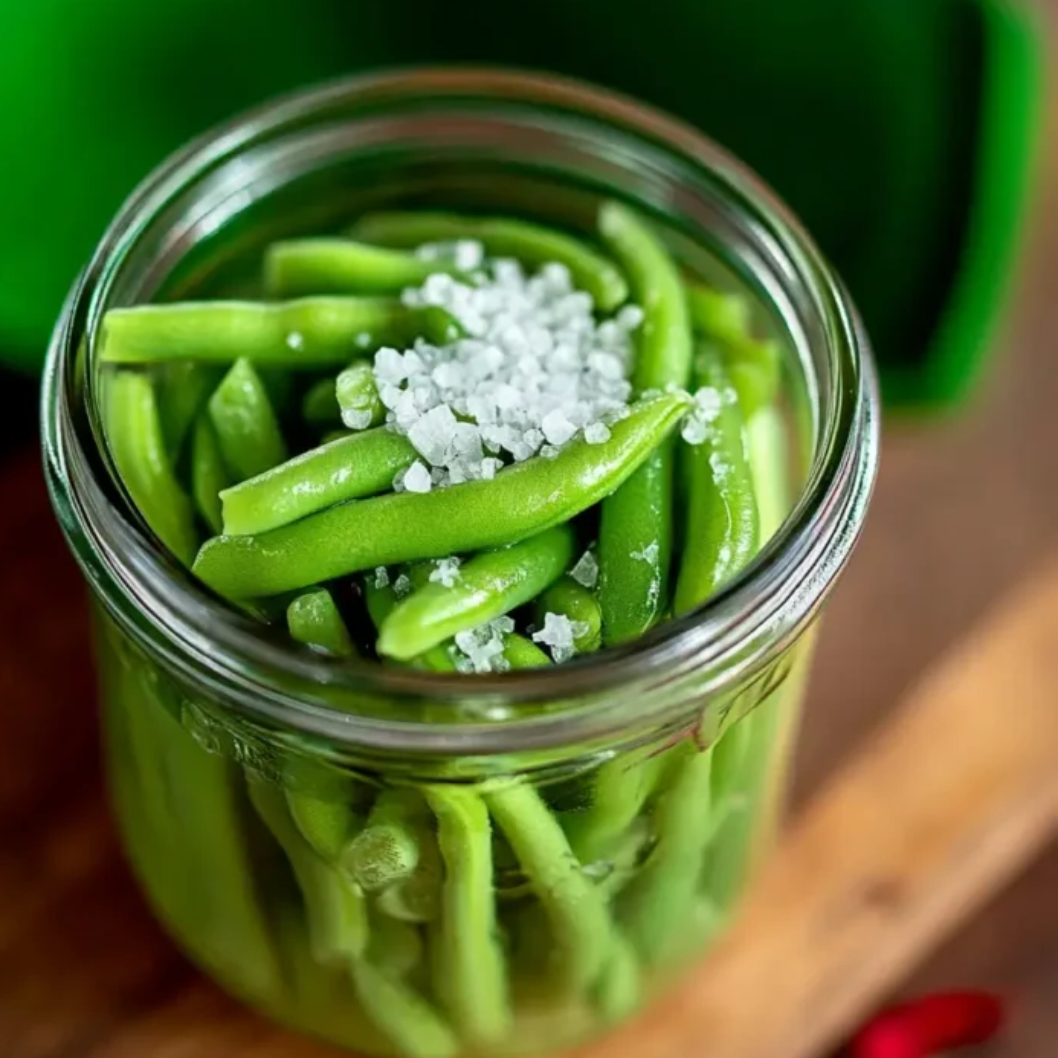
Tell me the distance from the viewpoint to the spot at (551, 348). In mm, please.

351 millimetres.

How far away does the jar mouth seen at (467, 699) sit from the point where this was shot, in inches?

12.5 inches.

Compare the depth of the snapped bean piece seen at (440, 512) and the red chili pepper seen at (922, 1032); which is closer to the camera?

The snapped bean piece.

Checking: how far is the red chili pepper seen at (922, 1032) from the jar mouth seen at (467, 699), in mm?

125 millimetres.

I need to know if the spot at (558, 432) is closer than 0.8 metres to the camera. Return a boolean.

True

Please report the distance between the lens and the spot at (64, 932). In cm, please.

39.6 centimetres.

